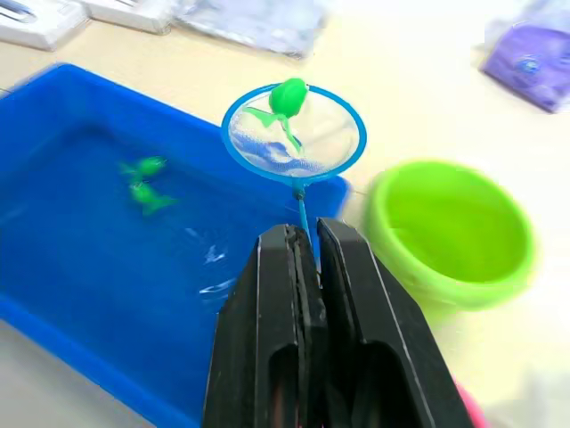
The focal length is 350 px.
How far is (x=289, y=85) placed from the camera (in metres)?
0.167

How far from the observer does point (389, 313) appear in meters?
0.060

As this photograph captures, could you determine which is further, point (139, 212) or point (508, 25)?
point (508, 25)

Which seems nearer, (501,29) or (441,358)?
(441,358)

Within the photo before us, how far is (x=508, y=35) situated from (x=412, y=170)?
1.518 ft

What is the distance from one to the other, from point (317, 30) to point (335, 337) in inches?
23.70

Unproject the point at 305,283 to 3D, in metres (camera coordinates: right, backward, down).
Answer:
(0.004, -0.067, 0.014)

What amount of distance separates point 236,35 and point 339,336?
0.559 m

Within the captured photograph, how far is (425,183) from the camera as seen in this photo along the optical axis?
26.8 cm

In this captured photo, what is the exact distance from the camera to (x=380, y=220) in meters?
0.225

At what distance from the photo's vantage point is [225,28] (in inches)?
20.98

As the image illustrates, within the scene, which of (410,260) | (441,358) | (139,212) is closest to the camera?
(441,358)

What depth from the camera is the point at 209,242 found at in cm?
29.0

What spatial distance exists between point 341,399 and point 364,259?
0.085 ft

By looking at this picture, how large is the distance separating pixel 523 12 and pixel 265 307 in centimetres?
74.0

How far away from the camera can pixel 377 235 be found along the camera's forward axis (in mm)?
224

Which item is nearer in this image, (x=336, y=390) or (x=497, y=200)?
(x=336, y=390)

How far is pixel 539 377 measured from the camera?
26.7 cm

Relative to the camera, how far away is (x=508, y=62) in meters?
0.549

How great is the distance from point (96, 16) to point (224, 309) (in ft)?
2.022

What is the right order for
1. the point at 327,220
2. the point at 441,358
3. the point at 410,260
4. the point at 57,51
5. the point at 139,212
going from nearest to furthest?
the point at 441,358 < the point at 327,220 < the point at 410,260 < the point at 139,212 < the point at 57,51

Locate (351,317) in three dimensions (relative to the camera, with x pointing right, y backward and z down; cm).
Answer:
(1.1, -6.0, 1.8)

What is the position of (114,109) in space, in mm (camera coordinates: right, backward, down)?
(-159, -321, -95)
